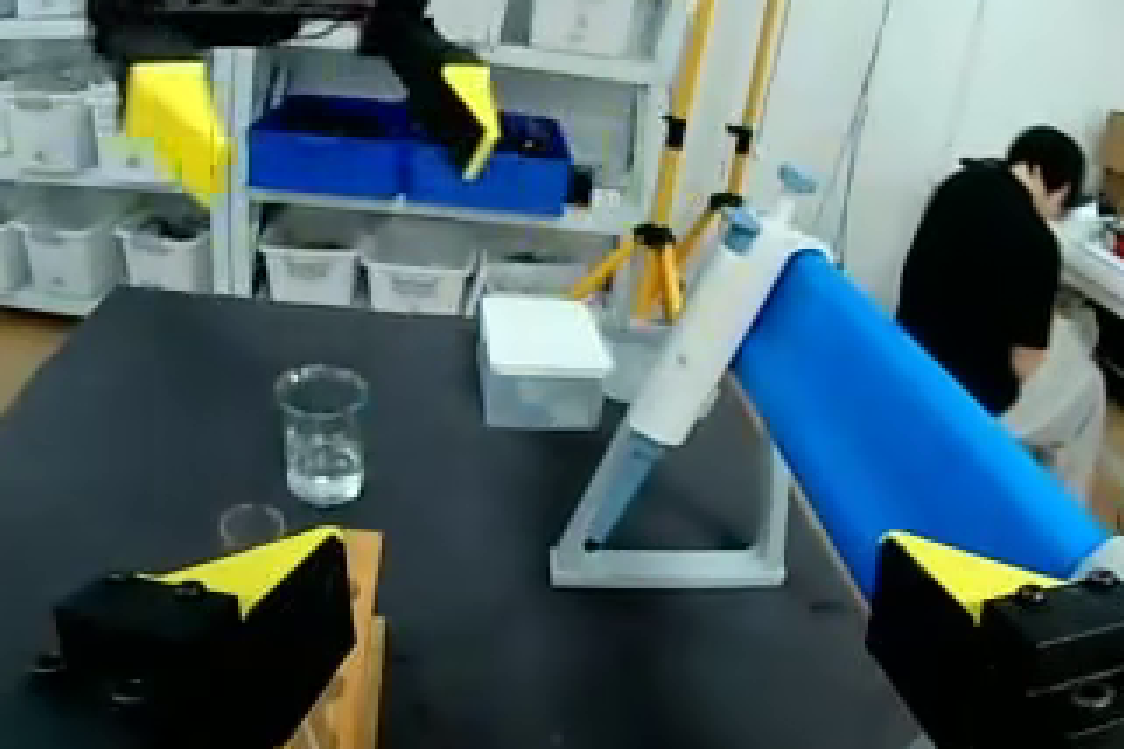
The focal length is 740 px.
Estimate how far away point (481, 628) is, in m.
0.414
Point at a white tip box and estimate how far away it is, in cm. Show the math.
Location: (544, 358)
Opposite edges: (477, 360), (611, 360)
Size in the image = 611 − 477 = 134 px
Physical size ≈ 11.3 cm
Depth = focal length × physical size / size in the image = 740 × 11.3 / 134 = 62.4 cm
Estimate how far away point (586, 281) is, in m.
1.987
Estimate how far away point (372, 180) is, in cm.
177.8
